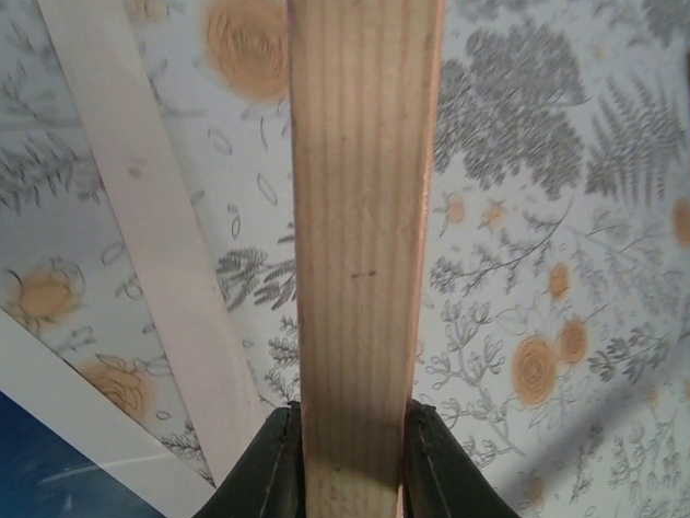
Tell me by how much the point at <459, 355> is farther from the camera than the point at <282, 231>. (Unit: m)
0.050 m

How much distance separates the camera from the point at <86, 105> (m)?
0.151 m

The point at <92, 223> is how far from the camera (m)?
0.151 m

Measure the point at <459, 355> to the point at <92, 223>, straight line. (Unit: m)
0.173 m

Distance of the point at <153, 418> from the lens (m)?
0.158 m

